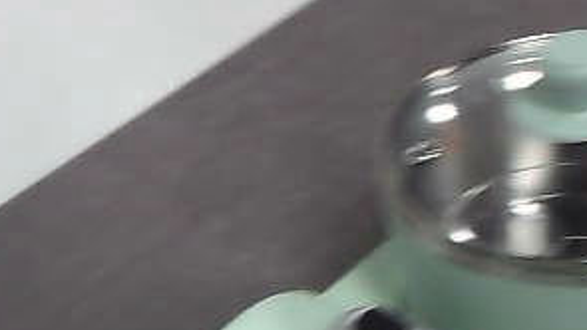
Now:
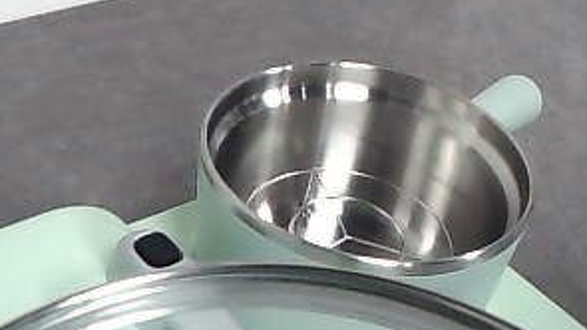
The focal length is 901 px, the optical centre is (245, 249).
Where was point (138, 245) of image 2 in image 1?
[360, 327]
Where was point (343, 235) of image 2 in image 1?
[562, 237]
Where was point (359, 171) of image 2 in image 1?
[560, 162]
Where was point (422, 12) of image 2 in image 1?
out of view
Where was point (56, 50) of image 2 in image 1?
[186, 132]
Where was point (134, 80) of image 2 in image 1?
[270, 136]
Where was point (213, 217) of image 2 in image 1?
[428, 270]
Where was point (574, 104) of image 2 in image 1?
out of view
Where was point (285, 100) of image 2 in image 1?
[454, 115]
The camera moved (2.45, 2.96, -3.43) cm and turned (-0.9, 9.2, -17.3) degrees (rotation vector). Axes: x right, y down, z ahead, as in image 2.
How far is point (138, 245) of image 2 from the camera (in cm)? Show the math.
Match in image 1: (360, 327)
Lens distortion: small
Without the rotation = (360, 327) rotated by (0.9, -9.2, 17.3) degrees = (191, 321)
Disparity in y = 321 - 245 = 76 px
Pixels from centre = 321 - 249 = 72 px
Depth = (focal length * move down - pixels from centre * move ahead) / disparity = (901 * 2.96 - 72 * (-3.43)) / 76 = (2666.96 - (-246.96)) / 76 = 2913.92 / 76 = 38.3 cm
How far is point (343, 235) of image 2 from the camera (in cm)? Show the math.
Match in image 1: (562, 237)
Lens distortion: small
Without the rotation = (562, 237) rotated by (0.9, -9.2, 17.3) degrees = (401, 294)
Disparity in y = 294 - 235 = 59 px
Pixels from centre = 294 - 249 = 45 px
Depth = (focal length * move down - pixels from centre * move ahead) / disparity = (901 * 2.96 - 45 * (-3.43)) / 59 = (2666.96 - (-154.35)) / 59 = 2821.31 / 59 = 47.8 cm
